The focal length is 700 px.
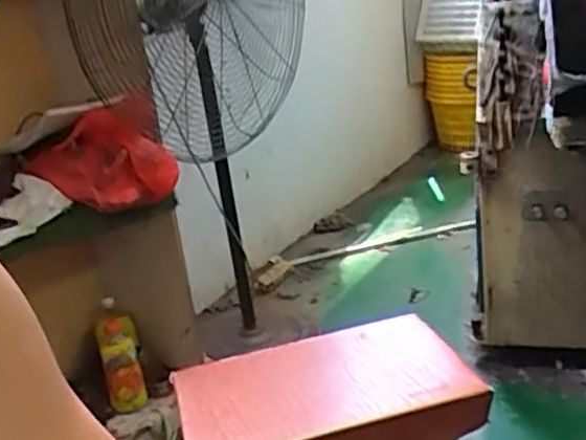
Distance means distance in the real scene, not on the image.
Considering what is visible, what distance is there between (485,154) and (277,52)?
23.92 inches

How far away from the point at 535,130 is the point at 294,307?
1005mm

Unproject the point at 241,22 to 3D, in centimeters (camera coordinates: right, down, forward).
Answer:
(-13.6, -51.8, 183.1)

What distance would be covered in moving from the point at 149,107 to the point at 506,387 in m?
1.101

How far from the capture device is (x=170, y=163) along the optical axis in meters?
1.481

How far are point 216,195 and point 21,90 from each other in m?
0.571

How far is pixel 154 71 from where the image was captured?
162.5 cm

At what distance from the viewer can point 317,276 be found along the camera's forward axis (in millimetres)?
2674

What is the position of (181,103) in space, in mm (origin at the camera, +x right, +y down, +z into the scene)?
(-257, -269, 1610)

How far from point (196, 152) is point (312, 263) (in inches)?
40.54

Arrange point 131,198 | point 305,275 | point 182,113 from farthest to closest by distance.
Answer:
point 305,275, point 182,113, point 131,198

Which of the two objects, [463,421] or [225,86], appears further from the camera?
[225,86]

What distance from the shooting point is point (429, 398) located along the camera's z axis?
0.838 m

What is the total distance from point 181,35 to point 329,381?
1080 mm

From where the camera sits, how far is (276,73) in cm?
190.1

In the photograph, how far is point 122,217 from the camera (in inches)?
55.89

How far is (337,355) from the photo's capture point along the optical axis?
94.5 cm

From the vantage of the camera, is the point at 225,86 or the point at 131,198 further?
the point at 225,86

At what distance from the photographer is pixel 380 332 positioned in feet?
3.209

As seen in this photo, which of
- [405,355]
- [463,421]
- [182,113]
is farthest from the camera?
[182,113]

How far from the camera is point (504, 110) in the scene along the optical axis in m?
1.550

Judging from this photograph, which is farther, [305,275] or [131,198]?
[305,275]

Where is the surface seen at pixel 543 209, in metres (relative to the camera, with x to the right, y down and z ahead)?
(0.602, -0.026, 1.667)
